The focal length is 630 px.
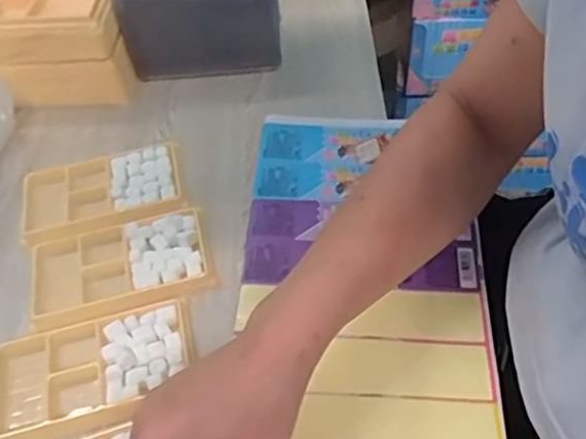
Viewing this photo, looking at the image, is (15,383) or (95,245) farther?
(95,245)

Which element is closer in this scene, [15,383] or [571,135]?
[571,135]

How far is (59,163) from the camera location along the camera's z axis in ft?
1.827

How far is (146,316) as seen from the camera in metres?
0.442

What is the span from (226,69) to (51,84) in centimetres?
16.4

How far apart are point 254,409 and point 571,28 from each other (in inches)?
9.16

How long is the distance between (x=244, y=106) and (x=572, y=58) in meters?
0.358

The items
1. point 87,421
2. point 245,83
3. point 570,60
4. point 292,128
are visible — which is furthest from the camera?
point 245,83

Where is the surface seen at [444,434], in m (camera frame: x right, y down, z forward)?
(0.092, 0.129, 0.384)

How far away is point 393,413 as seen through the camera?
0.392 m

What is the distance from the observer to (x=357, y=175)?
0.519 meters

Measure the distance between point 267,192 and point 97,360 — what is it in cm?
18.2

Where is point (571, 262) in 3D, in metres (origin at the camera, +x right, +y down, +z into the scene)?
(0.172, 0.027, 0.387)

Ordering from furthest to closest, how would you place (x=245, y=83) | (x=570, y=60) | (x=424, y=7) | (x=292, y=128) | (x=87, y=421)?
(x=424, y=7)
(x=245, y=83)
(x=292, y=128)
(x=87, y=421)
(x=570, y=60)

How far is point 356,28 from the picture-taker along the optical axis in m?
0.654

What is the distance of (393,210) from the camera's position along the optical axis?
38.0 centimetres

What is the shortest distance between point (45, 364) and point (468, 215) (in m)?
0.300

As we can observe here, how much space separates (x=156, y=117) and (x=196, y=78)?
6.2 centimetres

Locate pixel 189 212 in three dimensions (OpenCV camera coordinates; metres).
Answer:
(-0.082, -0.005, 0.499)

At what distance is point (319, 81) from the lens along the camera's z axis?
602 millimetres

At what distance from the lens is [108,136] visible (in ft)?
1.926

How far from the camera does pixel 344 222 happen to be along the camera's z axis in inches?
15.10

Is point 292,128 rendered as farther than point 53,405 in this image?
Yes
